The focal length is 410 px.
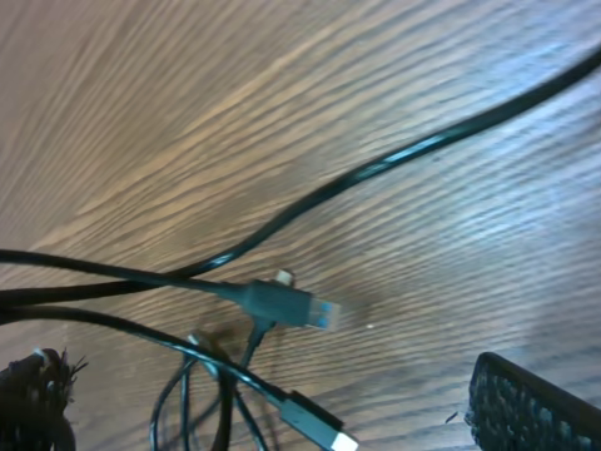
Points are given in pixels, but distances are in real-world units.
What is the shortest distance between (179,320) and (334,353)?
0.372ft

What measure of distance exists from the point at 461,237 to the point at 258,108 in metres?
0.12

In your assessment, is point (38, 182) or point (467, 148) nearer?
point (467, 148)

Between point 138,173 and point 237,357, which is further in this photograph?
point 138,173

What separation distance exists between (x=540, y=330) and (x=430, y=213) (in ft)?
0.19

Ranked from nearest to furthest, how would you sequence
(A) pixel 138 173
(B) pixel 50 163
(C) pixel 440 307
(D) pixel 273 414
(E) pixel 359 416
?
1. (C) pixel 440 307
2. (E) pixel 359 416
3. (D) pixel 273 414
4. (A) pixel 138 173
5. (B) pixel 50 163

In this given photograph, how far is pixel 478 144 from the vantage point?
0.16 m

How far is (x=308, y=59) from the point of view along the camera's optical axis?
20.1cm

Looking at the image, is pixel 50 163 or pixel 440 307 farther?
pixel 50 163

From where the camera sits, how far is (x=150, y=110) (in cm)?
26.7

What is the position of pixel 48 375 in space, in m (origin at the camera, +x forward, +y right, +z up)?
(0.082, -0.053, -0.031)

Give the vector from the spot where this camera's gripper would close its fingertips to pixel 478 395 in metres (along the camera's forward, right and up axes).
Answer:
(0.001, 0.047, -0.005)

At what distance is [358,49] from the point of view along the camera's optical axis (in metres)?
0.19

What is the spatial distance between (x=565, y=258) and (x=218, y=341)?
0.595 ft

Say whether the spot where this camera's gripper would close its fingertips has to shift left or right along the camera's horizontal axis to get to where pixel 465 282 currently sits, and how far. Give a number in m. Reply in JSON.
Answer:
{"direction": "right", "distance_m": 0.072}

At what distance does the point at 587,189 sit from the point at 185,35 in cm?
22.3

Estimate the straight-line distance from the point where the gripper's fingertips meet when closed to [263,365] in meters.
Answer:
0.14

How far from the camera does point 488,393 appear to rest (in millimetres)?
91

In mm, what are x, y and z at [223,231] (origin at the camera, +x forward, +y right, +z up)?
(236, -45, -3)

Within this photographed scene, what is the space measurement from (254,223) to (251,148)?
41 millimetres

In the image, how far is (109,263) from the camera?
302mm

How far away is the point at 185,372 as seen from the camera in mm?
259

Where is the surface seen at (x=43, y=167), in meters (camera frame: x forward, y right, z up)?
(0.351, -0.233, 0.053)

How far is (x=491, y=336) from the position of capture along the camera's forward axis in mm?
163

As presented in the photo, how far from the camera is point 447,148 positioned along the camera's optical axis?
0.17 meters

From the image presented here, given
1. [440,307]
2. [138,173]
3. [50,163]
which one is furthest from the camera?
[50,163]

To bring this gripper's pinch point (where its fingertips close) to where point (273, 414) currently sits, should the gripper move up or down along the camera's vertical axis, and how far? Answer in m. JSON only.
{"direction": "down", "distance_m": 0.070}
